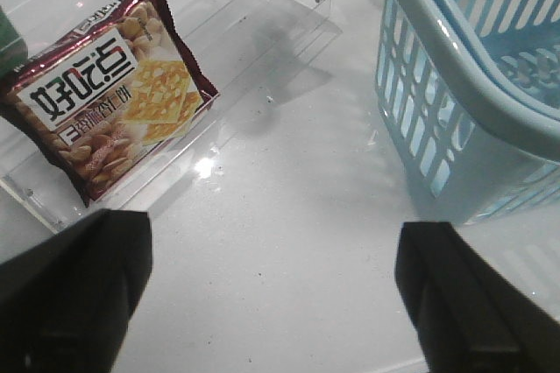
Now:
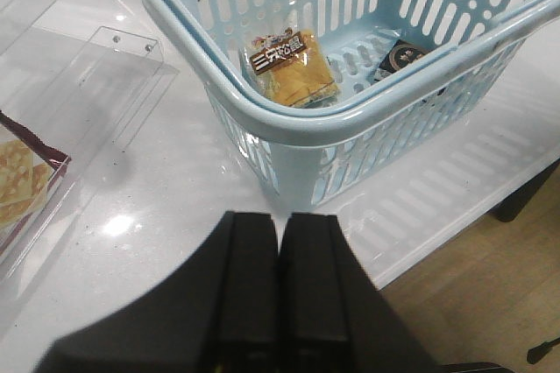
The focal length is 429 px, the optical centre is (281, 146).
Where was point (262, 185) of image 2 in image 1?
[411, 180]
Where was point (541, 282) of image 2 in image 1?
out of view
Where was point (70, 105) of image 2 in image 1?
[227, 40]
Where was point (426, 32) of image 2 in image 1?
out of view
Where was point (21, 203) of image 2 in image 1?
[167, 125]
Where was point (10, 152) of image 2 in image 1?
[172, 72]
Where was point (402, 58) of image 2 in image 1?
out of view
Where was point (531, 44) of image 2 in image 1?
out of view
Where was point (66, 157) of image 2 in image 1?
[216, 92]
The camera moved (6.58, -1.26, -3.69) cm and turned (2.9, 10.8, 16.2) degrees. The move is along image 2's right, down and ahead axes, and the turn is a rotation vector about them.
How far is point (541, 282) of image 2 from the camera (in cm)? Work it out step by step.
In image 1: out of view, so can't triangulate
Estimated depth ~ 115.9 cm
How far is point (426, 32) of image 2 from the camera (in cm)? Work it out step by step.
In image 1: out of view, so can't triangulate
Estimated depth ~ 50.4 cm
